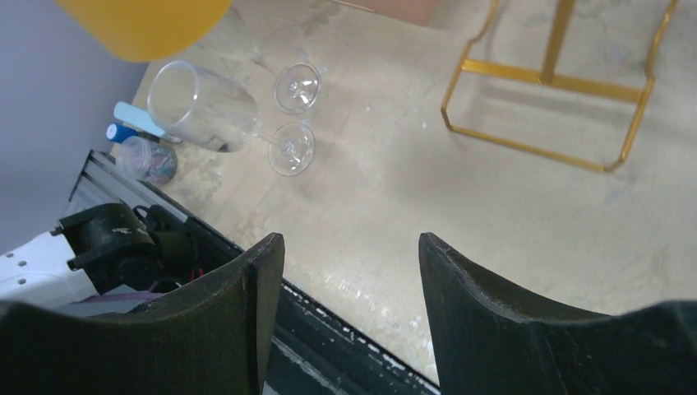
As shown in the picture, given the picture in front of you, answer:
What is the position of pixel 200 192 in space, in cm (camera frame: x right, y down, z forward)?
(-21.9, -1.6, 50.5)

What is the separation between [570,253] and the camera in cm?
32.0

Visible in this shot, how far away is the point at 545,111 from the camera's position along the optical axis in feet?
1.126

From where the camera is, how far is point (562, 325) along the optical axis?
0.154 ft

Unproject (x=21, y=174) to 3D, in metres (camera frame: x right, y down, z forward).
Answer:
(-0.514, -0.045, 0.544)

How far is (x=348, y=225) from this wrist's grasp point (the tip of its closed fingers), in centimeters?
26.0

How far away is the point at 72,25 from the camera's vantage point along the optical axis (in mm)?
514

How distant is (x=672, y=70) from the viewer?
0.307 meters

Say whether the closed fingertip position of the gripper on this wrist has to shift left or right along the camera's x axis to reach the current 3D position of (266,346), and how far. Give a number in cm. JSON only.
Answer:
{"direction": "left", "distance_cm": 2.8}

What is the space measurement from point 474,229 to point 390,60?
215 mm

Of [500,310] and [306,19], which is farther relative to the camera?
[306,19]

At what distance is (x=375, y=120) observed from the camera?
41.2 centimetres

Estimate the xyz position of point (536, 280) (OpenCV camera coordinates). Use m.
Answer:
(0.167, 0.071, 0.328)

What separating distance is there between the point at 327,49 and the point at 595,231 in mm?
358

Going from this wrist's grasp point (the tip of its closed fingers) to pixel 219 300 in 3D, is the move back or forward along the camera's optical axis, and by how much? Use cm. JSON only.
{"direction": "back", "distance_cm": 7.0}

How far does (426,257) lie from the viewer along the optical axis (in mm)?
134

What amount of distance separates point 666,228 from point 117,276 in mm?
515

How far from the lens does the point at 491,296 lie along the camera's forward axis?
82 millimetres

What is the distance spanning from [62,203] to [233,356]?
0.708 meters

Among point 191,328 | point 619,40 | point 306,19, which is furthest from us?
point 306,19

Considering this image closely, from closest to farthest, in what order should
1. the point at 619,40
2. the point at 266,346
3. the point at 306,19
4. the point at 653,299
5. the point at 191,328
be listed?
the point at 191,328
the point at 266,346
the point at 653,299
the point at 619,40
the point at 306,19

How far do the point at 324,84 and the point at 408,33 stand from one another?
117mm

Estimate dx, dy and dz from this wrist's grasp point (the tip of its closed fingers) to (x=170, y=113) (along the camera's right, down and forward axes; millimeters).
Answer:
(-152, -90, 146)

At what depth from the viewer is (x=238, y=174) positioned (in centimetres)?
48.1

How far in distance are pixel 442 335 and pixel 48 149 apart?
0.692 meters

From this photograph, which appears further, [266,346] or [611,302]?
[611,302]

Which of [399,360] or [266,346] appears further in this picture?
[399,360]
